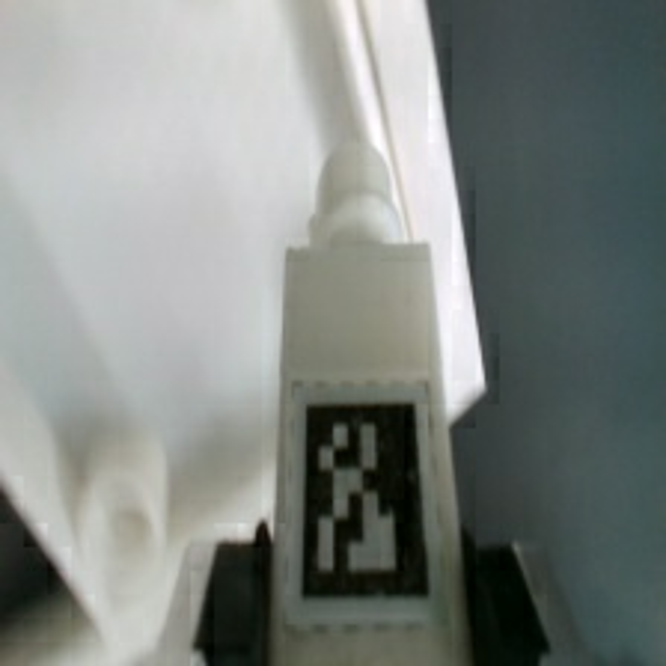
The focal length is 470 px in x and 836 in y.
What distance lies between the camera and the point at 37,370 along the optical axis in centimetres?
19.6

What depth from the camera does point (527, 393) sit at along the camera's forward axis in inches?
10.67

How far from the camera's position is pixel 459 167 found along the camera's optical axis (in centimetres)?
22.3

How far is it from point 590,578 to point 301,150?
275 mm

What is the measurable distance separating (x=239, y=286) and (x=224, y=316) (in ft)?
0.035

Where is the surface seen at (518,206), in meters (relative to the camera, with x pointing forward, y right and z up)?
(0.237, 0.091, 0.034)

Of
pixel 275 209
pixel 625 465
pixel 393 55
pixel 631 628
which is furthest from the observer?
pixel 631 628

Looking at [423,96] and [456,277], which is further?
[456,277]

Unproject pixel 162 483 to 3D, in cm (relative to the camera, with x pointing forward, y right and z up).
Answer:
(21.4, -8.0, -4.0)

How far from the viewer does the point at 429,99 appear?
18.0 cm

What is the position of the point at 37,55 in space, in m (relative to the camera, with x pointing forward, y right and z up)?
(0.167, -0.107, 0.055)

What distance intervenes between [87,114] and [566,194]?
0.724 ft

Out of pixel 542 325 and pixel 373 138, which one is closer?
pixel 373 138

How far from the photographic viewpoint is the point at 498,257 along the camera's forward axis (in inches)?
9.50

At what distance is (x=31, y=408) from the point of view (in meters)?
0.199

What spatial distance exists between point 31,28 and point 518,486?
277 mm

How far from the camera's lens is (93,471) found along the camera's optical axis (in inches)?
8.37

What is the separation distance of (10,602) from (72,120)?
13.9 centimetres

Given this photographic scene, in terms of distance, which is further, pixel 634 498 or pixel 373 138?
pixel 634 498

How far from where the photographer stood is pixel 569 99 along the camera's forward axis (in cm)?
22.8

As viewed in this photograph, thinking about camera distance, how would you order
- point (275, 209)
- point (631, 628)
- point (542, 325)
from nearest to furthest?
point (275, 209), point (542, 325), point (631, 628)

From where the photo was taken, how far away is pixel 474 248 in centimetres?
23.6

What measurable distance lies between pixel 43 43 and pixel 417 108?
13.6cm
